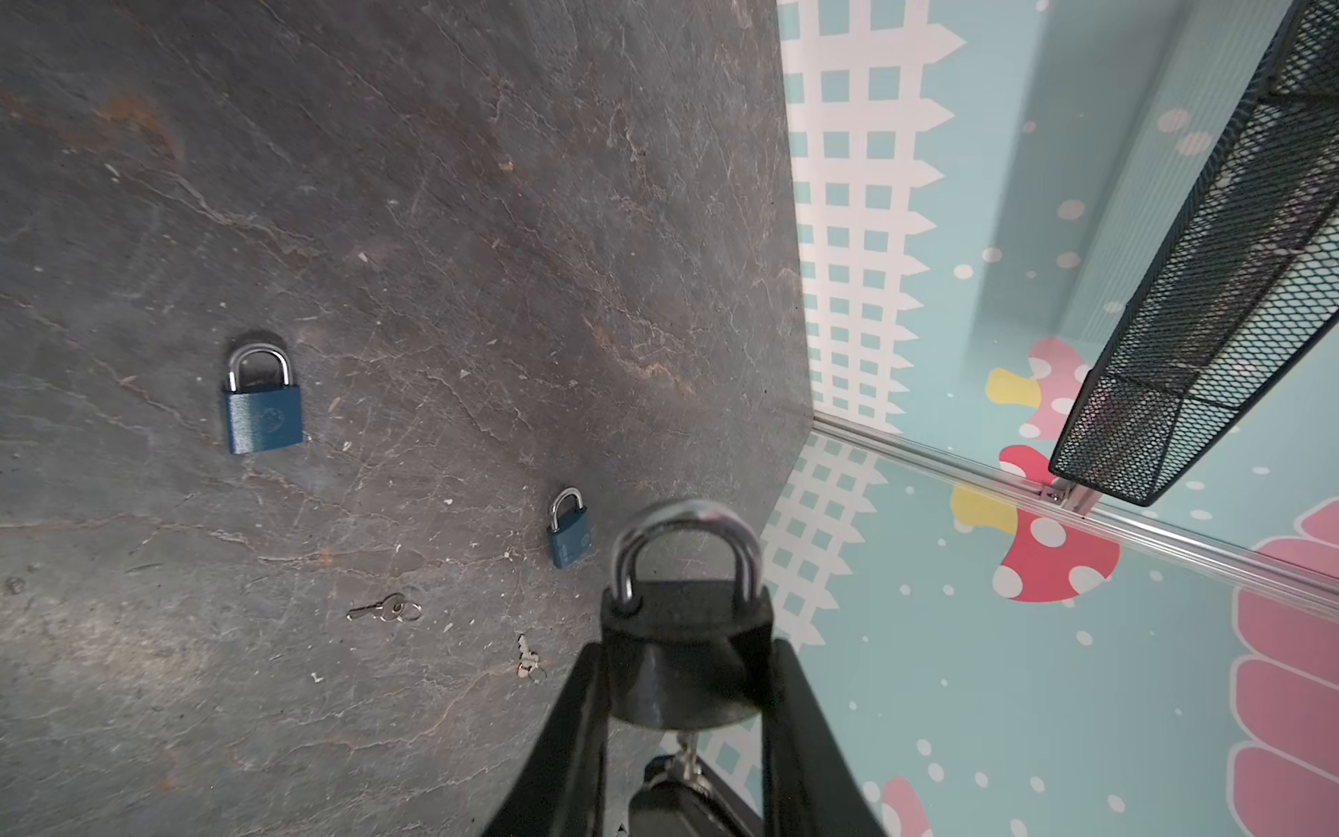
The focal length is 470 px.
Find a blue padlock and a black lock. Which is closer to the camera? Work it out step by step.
Blue padlock: at (267, 405), depth ≈ 19.4 cm
Black lock: at (685, 635), depth ≈ 8.2 cm
Compare the depths: 8.2 < 19.4
Closer to the camera: black lock
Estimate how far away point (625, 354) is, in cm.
39.2
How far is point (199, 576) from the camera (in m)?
0.198
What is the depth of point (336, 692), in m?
0.262
